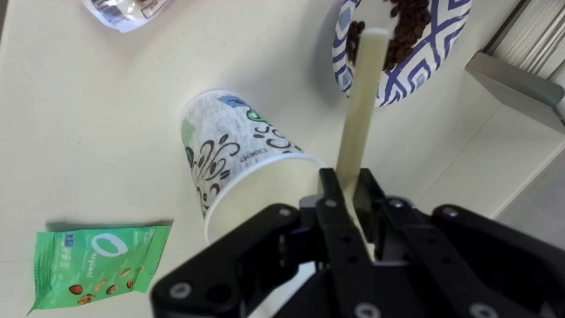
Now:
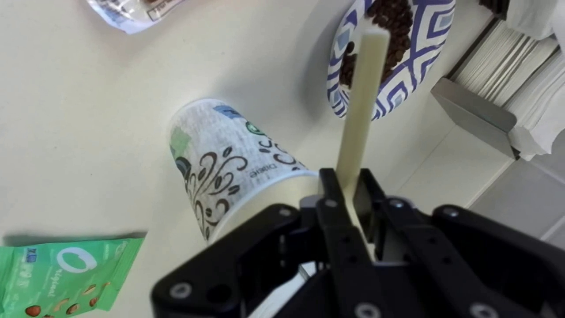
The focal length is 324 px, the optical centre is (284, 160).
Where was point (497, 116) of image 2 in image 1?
[542, 90]
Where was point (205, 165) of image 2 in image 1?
[204, 153]
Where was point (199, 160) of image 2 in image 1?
[200, 149]
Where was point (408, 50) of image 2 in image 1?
[429, 25]
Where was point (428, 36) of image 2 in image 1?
[449, 7]
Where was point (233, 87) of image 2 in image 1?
[240, 77]
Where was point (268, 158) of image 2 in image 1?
[260, 143]
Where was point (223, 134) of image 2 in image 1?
[222, 122]
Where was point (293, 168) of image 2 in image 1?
[284, 152]
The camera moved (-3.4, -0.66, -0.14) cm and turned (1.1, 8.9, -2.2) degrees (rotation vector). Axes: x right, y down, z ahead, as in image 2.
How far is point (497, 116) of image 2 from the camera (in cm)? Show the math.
Match in image 1: (542, 90)
Lens distortion: small
Corrected for the turn = (542, 90) rotated by (-1.1, -8.9, 2.2) degrees = (470, 111)
Parallax in x = 470 - 497 = -27 px
Pixels from centre = 470 - 284 = 186 px
Depth = (focal length · move right - pixels from centre · move ahead) / parallax = (324 · (-3.4) - 186 · (-0.14)) / (-27) = (-1101.6 - (-26.04)) / (-27) = -1075.56 / (-27) = 39.8 cm
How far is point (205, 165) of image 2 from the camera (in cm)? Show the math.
Match in image 1: (204, 153)
Lens distortion: small
Corrected for the turn = (204, 153) rotated by (-1.1, -8.9, 2.2) degrees = (148, 155)
Parallax in x = 148 - 205 = -57 px
Pixels from centre = 148 - 284 = -136 px
Depth = (focal length · move right - pixels from centre · move ahead) / parallax = (324 · (-3.4) - (-136) · (-0.14)) / (-57) = (-1101.6 - 19.04) / (-57) = -1120.64 / (-57) = 19.7 cm
